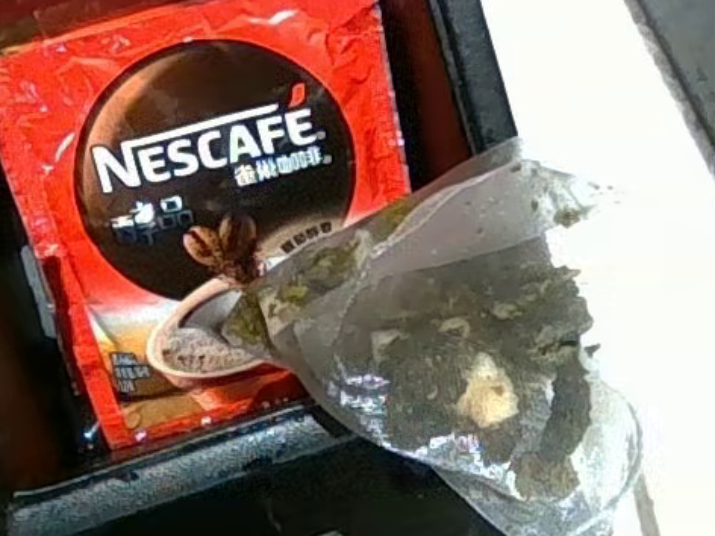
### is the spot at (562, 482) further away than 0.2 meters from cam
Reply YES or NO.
NO

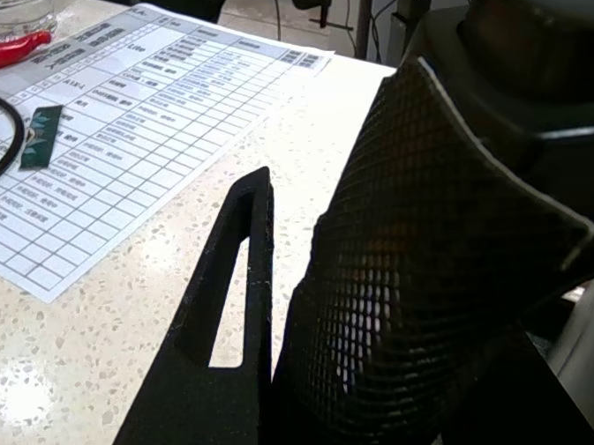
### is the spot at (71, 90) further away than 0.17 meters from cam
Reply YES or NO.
YES

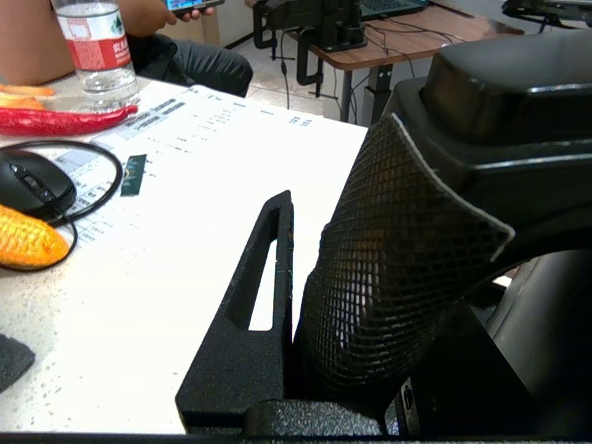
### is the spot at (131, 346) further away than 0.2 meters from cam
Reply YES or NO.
YES

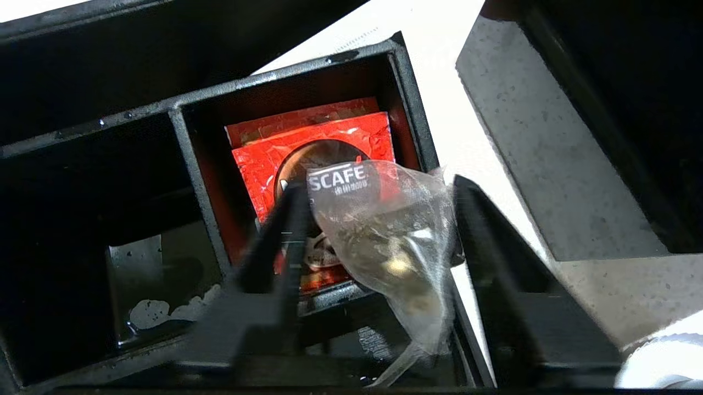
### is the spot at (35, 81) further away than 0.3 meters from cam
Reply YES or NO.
NO

